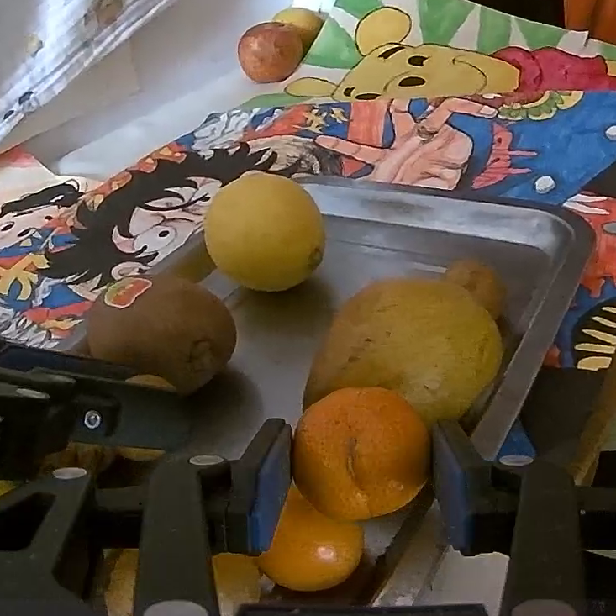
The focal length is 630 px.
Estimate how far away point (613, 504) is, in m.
0.08
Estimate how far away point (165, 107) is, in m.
0.58
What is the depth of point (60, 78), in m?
0.47
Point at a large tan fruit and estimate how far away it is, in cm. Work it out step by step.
Location: (412, 336)
Edge pixels: (327, 336), (501, 361)
Span in pixels = sqrt((501 - 327)**2 + (361 - 336)**2) = 176 px
Physical span ~ 5.7 cm
Depth = focal length * physical span / span in pixels = 630 * 5.7 / 176 = 20.4 cm
